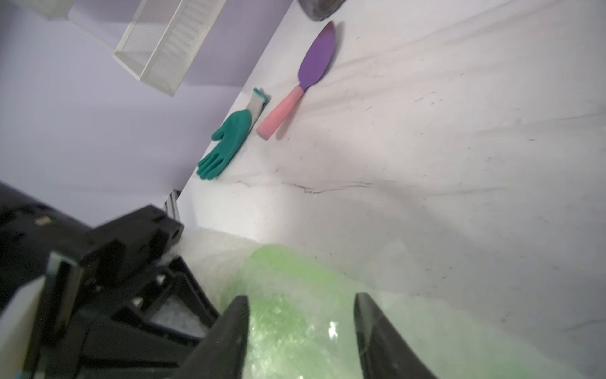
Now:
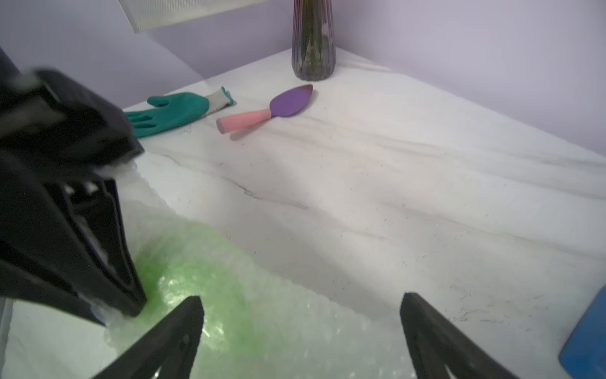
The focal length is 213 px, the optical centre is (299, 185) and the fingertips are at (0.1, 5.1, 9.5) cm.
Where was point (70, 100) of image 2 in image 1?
[87, 252]
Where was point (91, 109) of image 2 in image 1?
[111, 242]
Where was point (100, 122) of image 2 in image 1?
[122, 246]
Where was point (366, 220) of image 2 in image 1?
[457, 171]
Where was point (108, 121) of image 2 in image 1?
[126, 242]
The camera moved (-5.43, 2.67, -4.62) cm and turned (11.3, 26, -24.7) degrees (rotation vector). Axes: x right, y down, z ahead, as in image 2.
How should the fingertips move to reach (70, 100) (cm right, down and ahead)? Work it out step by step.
Same point in image 1: (87, 252)
Lens distortion: small
With the camera's turn undone = (87, 252) rotated by (-11.3, -26, 24.7) degrees = (-410, 148)
Disparity in x = -410 - 70 = -480 px
Pixels from centre = -410 - 299 = -709 px
Depth = (focal length · move right - pixels from centre · move ahead) / disparity = (213 · (-5.43) - (-709) · (-4.62)) / (-480) = (-1156.59 - 3275.58) / (-480) = -4432.17 / (-480) = 9.2 cm
Right of the camera ≈ -9.9 cm
Down from the camera ≈ -3.5 cm
Offset = (right, down, depth) - fingertips = (-9.9, -3.5, 9.2) - (0.1, 5.1, 9.5) = (-10.0, -8.6, -0.3) cm
Between the fingers? no
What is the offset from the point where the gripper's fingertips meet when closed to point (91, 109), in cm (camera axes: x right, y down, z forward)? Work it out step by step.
Same point in image 1: (111, 242)
Lens distortion: small
With the camera's turn undone = (111, 242) rotated by (-11.3, -26, 24.7) degrees = (-277, 156)
Disparity in x = -277 - 91 = -368 px
Pixels from centre = -277 - 299 = -576 px
Depth = (focal length · move right - pixels from centre · move ahead) / disparity = (213 · (-5.43) - (-576) · (-4.62)) / (-368) = (-1156.59 - 2661.12) / (-368) = -3817.71 / (-368) = 10.4 cm
Right of the camera ≈ -10.2 cm
Down from the camera ≈ -3.5 cm
Offset = (right, down, depth) - fingertips = (-10.2, -3.5, 10.4) - (0.1, 5.1, 9.5) = (-10.3, -8.6, 0.9) cm
Between the fingers? no
